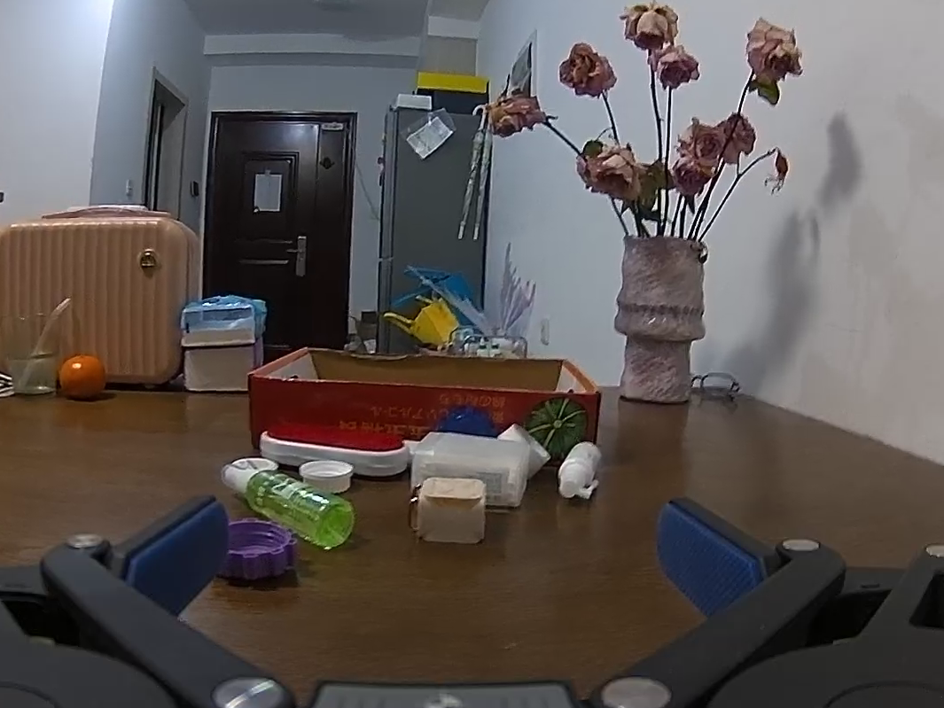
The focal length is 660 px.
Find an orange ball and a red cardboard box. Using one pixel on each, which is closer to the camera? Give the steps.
Orange ball: pixel (81, 373), depth ≈ 74.1 cm
Red cardboard box: pixel (312, 385), depth ≈ 58.3 cm
Depths: 58.3 < 74.1
Answer: red cardboard box
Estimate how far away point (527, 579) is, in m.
0.359
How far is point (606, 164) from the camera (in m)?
0.752
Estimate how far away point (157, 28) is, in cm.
331.8
